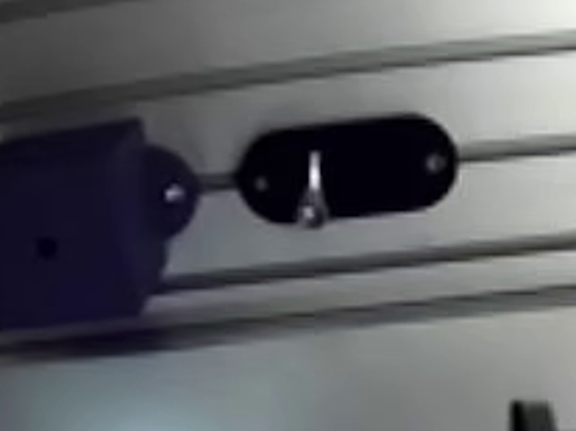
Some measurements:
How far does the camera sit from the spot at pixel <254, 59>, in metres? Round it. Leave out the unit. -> 0.50
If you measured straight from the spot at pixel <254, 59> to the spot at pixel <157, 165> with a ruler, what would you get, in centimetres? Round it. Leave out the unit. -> 7
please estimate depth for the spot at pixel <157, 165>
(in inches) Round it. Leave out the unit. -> 20
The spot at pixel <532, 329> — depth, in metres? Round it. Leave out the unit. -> 0.52
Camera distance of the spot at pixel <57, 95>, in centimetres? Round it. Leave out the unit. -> 52
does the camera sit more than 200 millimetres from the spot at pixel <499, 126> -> Yes
